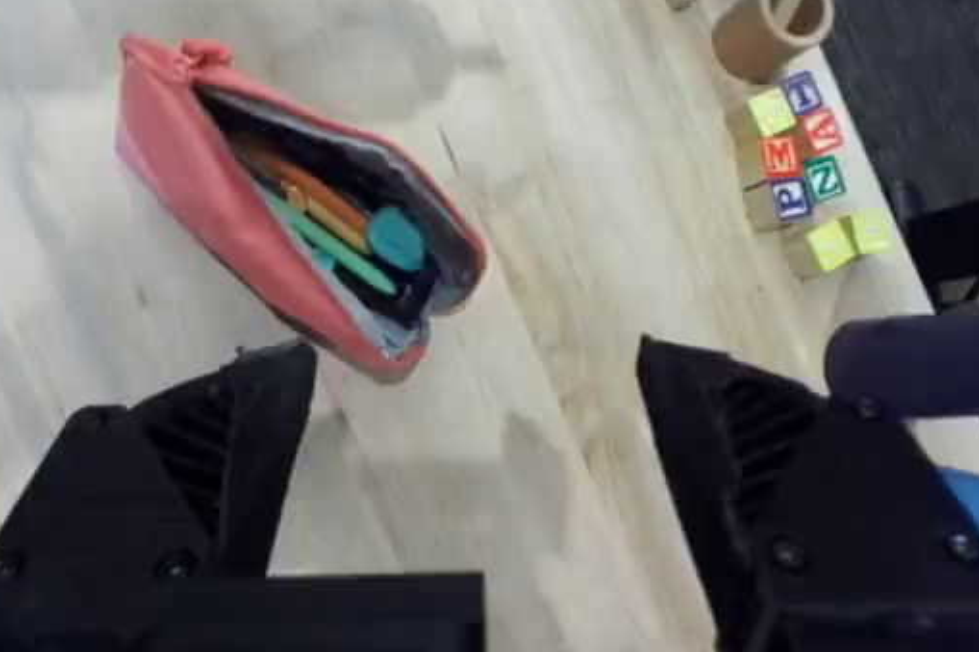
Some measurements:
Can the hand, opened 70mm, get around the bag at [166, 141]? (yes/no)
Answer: no
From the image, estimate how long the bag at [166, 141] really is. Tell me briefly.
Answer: Looks like 220mm.
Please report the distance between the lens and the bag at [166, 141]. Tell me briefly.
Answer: I'd say 363mm.
